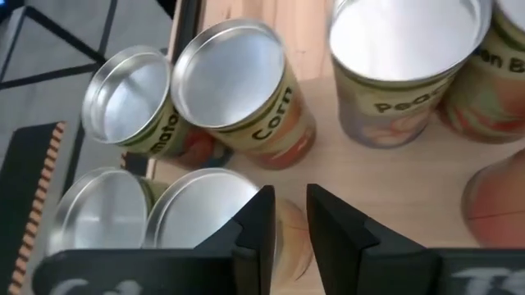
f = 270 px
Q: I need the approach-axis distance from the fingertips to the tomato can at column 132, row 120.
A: Approx. 57 mm
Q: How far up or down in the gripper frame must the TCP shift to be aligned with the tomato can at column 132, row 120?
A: Up 18 mm
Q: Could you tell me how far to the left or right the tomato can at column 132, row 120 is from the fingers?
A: Left 89 mm
